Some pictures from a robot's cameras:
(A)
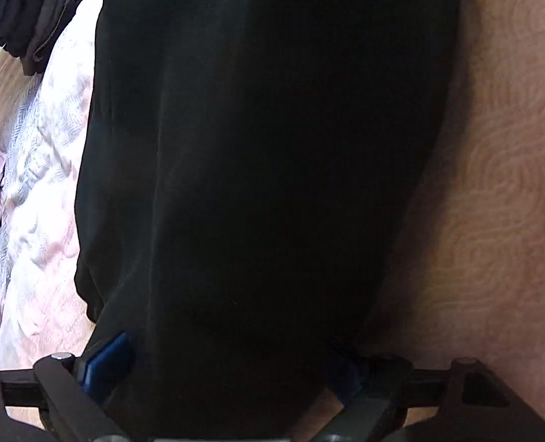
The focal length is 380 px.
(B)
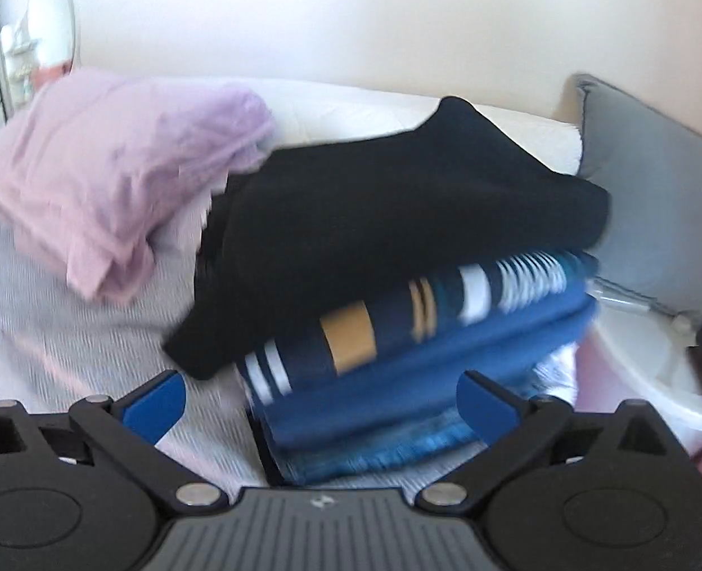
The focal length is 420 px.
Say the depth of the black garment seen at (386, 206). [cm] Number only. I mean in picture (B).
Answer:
28.3
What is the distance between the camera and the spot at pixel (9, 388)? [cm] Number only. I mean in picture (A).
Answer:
6.8
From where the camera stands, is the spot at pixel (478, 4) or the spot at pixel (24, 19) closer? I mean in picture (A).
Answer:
spot at pixel (478, 4)
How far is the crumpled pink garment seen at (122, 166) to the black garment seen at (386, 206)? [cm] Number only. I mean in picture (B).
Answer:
48.9
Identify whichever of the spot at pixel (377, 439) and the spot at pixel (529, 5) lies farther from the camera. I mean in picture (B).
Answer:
spot at pixel (529, 5)
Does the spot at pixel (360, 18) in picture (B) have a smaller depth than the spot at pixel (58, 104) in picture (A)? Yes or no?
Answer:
No
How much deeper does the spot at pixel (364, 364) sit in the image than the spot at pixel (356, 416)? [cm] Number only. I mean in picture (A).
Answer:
2.6
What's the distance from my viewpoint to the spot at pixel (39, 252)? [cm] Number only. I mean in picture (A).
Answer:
41.2
